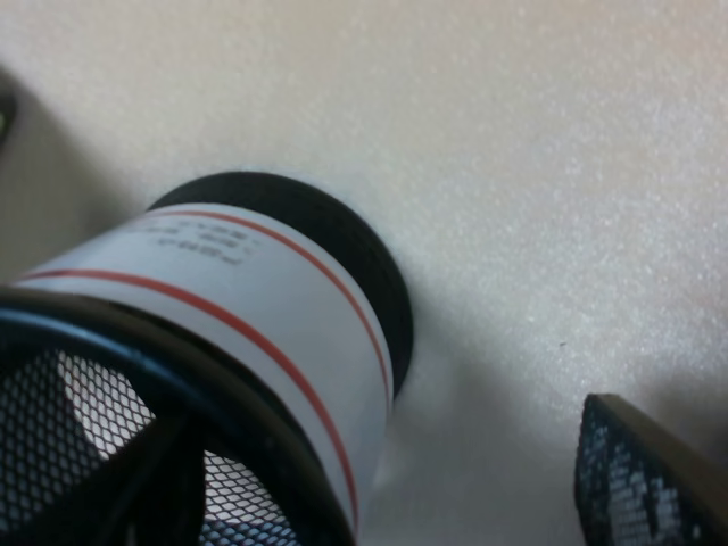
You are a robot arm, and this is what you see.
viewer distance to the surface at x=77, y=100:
0.171 metres
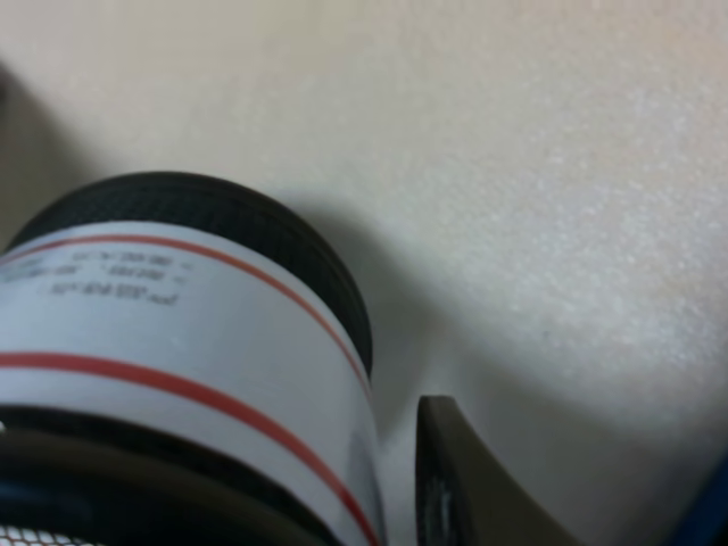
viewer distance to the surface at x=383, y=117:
0.162 metres
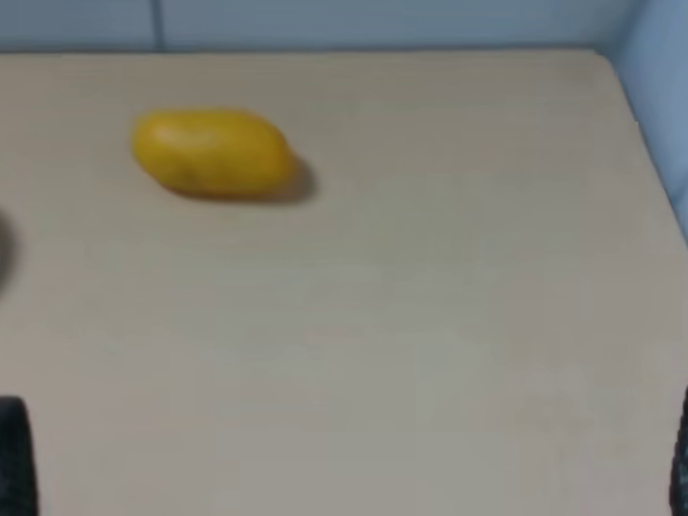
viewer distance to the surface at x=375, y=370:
0.558 metres
